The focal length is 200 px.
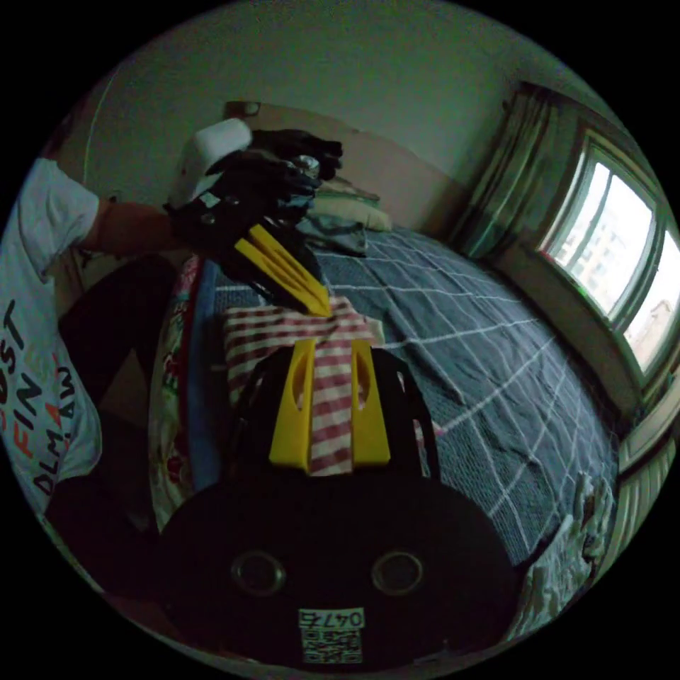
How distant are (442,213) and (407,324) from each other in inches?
62.45

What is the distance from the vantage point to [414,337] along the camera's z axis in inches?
16.50

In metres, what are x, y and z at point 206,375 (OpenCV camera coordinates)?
(-0.181, 0.041, 0.228)

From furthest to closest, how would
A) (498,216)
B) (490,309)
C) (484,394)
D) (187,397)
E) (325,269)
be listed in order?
(498,216) → (490,309) → (325,269) → (484,394) → (187,397)

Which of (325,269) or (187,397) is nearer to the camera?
(187,397)

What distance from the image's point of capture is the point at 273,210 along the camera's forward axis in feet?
1.726

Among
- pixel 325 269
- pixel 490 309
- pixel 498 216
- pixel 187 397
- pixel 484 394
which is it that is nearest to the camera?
pixel 187 397

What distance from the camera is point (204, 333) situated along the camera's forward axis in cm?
26.6

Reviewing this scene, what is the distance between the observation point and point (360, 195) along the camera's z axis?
0.816 m

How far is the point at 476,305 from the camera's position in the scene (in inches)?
26.84

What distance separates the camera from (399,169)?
1.030m

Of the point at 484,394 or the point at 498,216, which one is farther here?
the point at 498,216

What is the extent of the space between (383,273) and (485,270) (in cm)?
125.9

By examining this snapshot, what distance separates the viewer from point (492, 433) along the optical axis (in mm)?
307

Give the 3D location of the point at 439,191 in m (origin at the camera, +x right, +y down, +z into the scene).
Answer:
(0.781, -1.219, 1.200)

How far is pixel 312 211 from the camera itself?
0.673 metres

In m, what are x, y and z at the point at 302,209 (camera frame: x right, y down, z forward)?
(-0.147, -0.496, 0.627)

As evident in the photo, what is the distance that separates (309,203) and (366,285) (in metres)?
0.465

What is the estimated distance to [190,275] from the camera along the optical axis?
0.346 meters

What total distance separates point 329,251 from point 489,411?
2.000ft

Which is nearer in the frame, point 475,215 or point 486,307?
point 486,307

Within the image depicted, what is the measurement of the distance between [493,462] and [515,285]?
170.5 cm

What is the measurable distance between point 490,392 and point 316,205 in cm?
87.8
